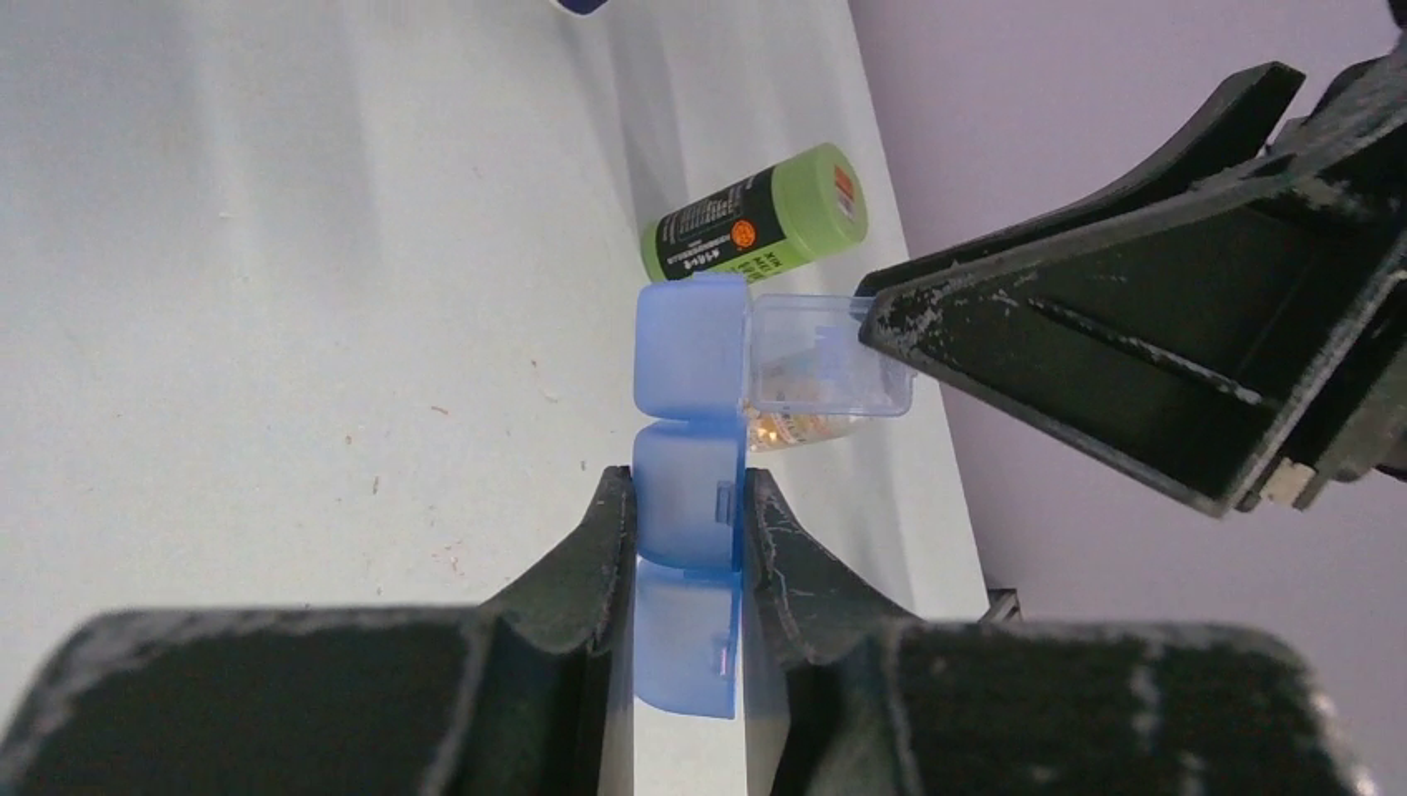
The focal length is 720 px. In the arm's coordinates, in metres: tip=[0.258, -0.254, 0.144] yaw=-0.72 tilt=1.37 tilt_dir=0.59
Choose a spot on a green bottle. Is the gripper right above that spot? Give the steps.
Green bottle: pixel (783, 219)
Where the gripper would land: (367, 557)
Error right in the picture ≈ 0.122 m
Error up in the picture ≈ 0.159 m
Picture right, in the arm's axes = (cos(yaw), sin(yaw)) = (cos(-0.72), sin(-0.72)) = (0.752, -0.659)
Picture up, in the arm's axes = (-sin(yaw), cos(yaw)) = (0.659, 0.752)
Move = error right * picture right + error up * picture up = 0.122 * (0.752, -0.659) + 0.159 * (0.659, 0.752) = (0.197, 0.039) m
Goal = tip + move = (0.258, -0.254) + (0.197, 0.039) = (0.455, -0.215) m
Distance to move = sqrt(0.197^2 + 0.039^2) = 0.201 m
Lined up (within 0.02 m)? 0.201 >= 0.02, so no
